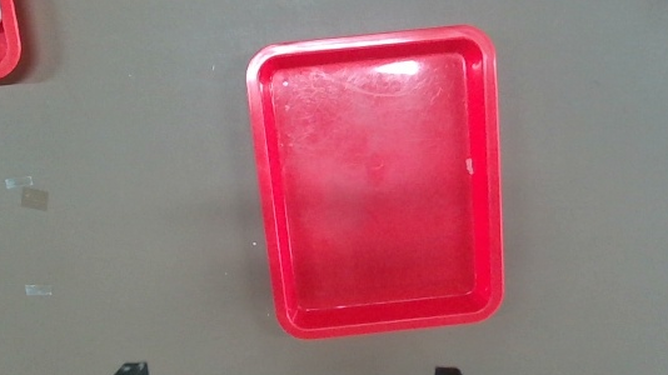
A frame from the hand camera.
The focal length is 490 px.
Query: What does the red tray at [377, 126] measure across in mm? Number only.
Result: 263
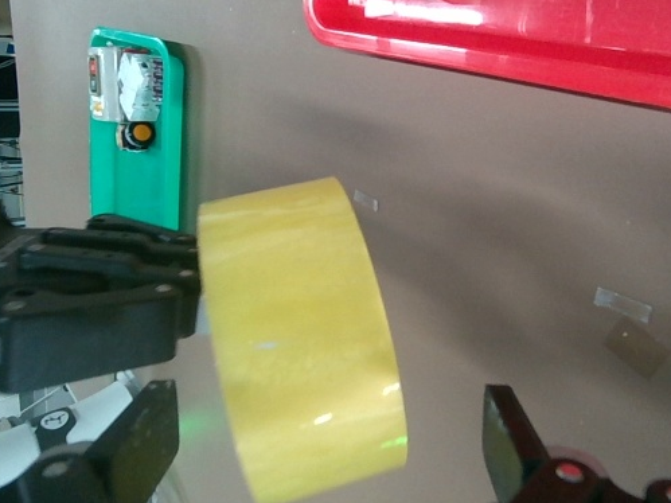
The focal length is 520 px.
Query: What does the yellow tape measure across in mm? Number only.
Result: 56
